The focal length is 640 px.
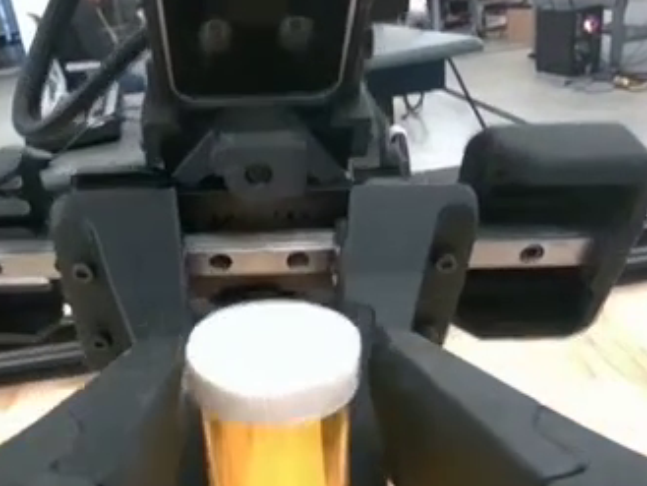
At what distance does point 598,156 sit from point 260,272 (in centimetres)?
8.3

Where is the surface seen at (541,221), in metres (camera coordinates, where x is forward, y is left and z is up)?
(0.172, -0.054, 0.006)

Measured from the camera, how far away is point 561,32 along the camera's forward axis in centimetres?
461.4

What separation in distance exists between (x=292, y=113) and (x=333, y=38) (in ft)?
0.070

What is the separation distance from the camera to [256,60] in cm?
15.4

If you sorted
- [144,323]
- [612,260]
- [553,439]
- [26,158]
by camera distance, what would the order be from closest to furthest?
1. [553,439]
2. [144,323]
3. [26,158]
4. [612,260]

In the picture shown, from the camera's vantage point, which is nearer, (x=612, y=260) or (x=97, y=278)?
(x=97, y=278)

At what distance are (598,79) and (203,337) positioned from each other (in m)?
4.860

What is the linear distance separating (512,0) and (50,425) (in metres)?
5.964

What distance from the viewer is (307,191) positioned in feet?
0.531

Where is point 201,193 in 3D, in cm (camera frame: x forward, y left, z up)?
(15.9, 3.1, 1.2)

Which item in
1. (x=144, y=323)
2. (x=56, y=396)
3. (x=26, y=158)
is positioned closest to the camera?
(x=144, y=323)

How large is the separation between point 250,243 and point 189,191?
20 millimetres

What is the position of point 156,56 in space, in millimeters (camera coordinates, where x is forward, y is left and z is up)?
(149, 40, 45)

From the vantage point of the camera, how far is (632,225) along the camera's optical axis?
16.9 centimetres

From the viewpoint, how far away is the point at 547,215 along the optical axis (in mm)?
171

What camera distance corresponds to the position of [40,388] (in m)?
0.477

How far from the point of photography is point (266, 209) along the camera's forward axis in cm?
16.4

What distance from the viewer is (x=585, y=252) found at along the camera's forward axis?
0.176m

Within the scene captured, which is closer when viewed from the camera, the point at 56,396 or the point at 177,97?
the point at 177,97

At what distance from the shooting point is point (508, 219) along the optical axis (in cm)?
17.2

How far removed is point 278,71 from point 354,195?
3.9 cm

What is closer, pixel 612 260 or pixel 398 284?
pixel 398 284
